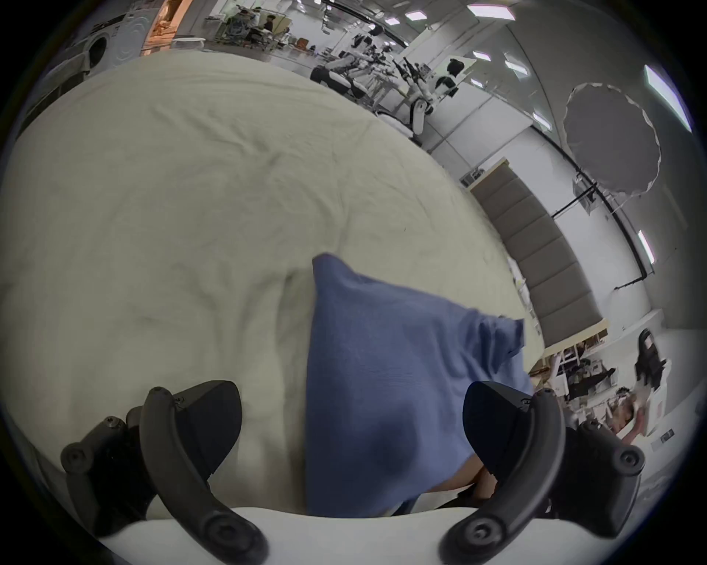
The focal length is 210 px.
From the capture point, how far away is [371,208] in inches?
9.58

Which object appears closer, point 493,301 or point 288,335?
point 288,335

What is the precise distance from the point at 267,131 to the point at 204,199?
0.155 m

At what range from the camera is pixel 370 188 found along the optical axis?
27.2 centimetres

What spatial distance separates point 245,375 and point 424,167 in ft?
2.470

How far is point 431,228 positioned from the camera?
0.332m

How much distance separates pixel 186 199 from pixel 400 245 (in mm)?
219

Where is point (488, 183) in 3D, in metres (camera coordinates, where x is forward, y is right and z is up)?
(1.099, 0.890, 0.662)

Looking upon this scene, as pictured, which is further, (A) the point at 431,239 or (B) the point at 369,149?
(B) the point at 369,149

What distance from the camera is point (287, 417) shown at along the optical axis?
93 mm

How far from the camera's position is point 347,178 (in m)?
0.248

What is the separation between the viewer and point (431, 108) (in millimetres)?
1919

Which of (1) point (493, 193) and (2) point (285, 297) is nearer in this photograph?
(2) point (285, 297)

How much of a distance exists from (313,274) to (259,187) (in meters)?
0.094

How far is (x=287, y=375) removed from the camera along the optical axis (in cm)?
10.6

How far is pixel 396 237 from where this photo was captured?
242 millimetres

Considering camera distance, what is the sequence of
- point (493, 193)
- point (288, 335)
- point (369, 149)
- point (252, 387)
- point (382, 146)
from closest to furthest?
point (252, 387) → point (288, 335) → point (369, 149) → point (382, 146) → point (493, 193)

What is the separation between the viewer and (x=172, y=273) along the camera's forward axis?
9.1 centimetres

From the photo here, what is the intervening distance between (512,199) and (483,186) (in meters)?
0.243

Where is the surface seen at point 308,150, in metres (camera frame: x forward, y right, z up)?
(0.233, -0.060, 0.174)

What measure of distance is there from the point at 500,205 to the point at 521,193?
0.165m

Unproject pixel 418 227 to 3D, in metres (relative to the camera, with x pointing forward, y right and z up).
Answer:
(0.300, 0.097, 0.085)

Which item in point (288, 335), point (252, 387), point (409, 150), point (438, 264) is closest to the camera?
point (252, 387)
